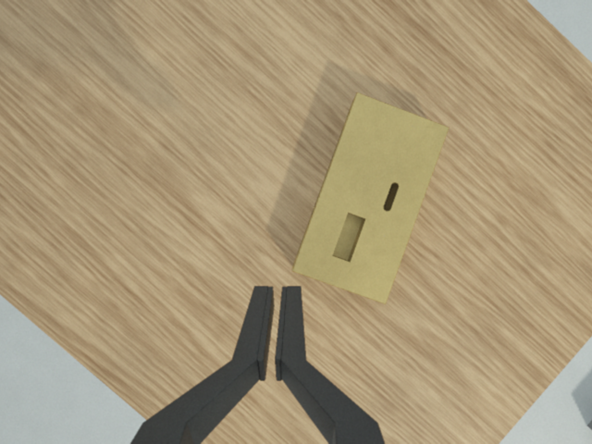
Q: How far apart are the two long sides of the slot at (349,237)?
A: roughly 1.0 cm
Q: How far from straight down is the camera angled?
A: roughly 0°
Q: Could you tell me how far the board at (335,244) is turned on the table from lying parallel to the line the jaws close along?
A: roughly 70°
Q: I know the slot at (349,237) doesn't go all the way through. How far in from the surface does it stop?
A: roughly 0.9 cm
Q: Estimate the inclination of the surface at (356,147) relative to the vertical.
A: roughly 90°
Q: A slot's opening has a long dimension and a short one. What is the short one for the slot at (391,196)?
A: roughly 0.4 cm
